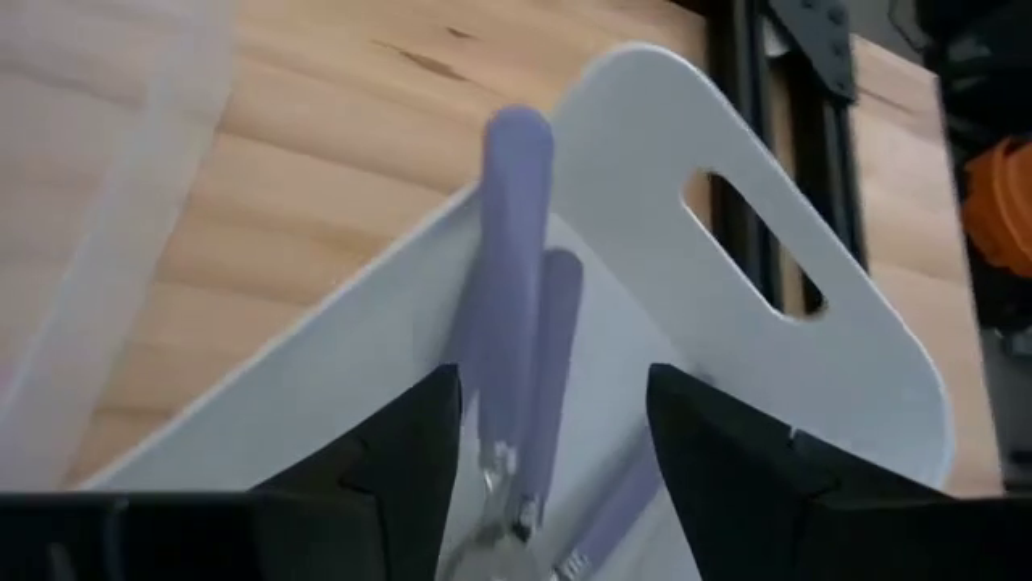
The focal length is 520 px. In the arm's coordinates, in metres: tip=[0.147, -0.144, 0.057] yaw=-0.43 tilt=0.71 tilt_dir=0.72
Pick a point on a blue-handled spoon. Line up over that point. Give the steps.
Blue-handled spoon: at (513, 275)
Where the gripper would land: (496, 397)
Error right in the image ≈ -0.003 m
Error up in the image ≈ 0.031 m
Image right, in the arm's axes = (cos(yaw), sin(yaw)) = (cos(-0.43), sin(-0.43)) = (0.909, -0.417)
Image up, in the arm's axes = (-sin(yaw), cos(yaw)) = (0.417, 0.909)
Move = error right · image right + error up · image up = -0.003 · (0.909, -0.417) + 0.031 · (0.417, 0.909) = (0.010, 0.029) m
Target = tip + move = (0.147, -0.144) + (0.010, 0.029) = (0.157, -0.115) m
Length of the move = √(0.010² + 0.029²) = 0.031 m
Lined up already (within 0.02 m)? 0.031 ≥ 0.02, so no
